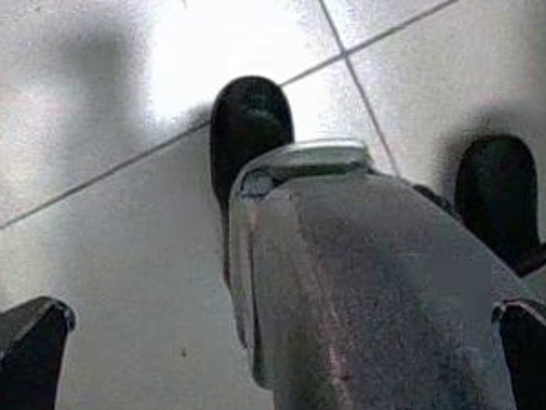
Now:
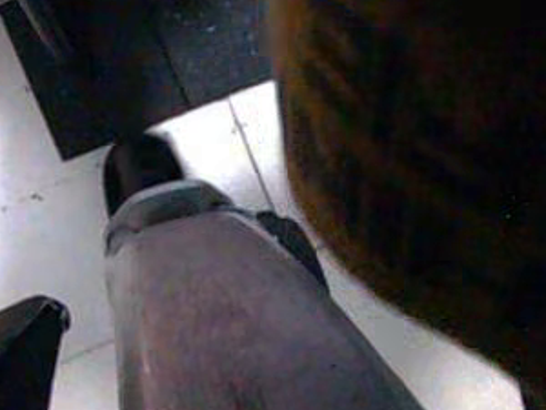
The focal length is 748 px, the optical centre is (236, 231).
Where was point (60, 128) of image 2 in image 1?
out of view
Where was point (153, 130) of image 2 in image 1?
out of view
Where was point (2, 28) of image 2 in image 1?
out of view
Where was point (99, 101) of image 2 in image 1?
out of view
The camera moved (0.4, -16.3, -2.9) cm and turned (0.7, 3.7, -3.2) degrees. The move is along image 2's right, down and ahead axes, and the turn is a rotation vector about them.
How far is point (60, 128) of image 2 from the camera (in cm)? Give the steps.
Same point in image 1: out of view, so can't triangulate
Estimated depth ≈ 59.9 cm
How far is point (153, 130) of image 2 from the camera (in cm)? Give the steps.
Same point in image 1: out of view, so can't triangulate
Estimated depth ≈ 60.7 cm
